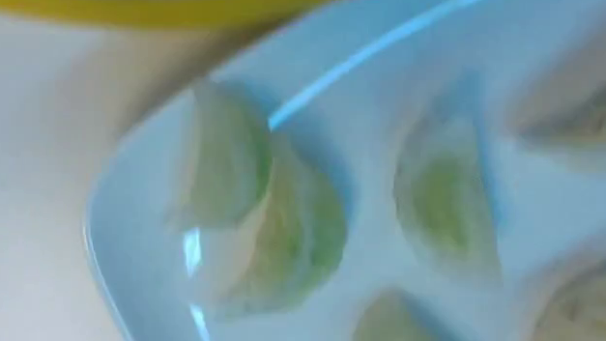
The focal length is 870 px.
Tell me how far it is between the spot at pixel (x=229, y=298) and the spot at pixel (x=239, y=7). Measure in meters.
0.093 meters
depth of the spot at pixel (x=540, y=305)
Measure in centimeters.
26.3 centimeters
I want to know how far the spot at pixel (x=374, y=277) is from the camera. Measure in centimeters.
25.7 centimeters
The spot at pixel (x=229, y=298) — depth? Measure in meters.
0.243 meters
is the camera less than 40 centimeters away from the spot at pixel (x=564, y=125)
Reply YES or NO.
YES
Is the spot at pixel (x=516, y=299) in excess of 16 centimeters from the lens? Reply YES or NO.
YES
